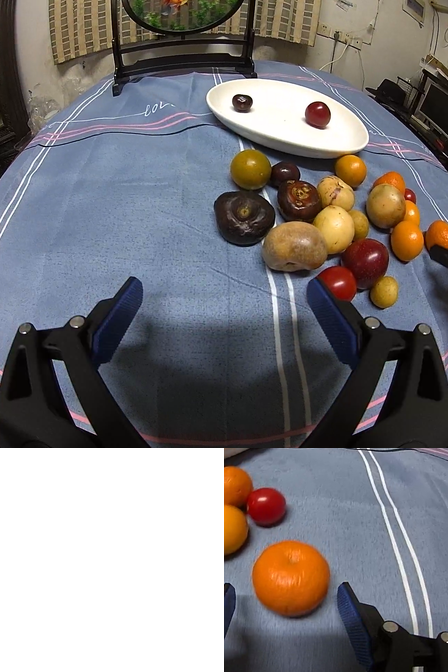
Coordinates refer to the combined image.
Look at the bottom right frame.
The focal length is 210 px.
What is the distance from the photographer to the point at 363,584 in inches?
5.73

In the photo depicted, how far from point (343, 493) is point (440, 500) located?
0.11m

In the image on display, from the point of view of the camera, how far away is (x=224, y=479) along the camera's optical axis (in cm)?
13.4

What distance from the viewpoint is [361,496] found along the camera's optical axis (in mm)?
191

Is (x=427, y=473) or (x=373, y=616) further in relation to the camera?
(x=427, y=473)

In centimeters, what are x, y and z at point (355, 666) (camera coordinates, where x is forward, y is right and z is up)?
(11.5, 1.5, -6.5)

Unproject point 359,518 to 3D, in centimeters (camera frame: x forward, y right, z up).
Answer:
(17.8, 2.1, 3.6)

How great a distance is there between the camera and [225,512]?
0.410 ft

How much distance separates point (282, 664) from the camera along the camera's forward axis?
0.362 ft

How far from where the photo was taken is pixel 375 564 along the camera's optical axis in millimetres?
155

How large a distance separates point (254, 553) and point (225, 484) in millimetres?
59

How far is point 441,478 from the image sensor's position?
22.4 cm

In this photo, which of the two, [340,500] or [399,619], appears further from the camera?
[340,500]

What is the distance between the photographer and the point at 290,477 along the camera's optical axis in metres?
0.19

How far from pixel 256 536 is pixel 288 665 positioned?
0.328ft

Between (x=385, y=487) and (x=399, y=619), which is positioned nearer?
(x=399, y=619)

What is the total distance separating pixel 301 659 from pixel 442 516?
0.597 feet

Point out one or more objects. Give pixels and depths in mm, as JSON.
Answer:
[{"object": "round orange tangerine", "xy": [291, 577], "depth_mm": 105}]
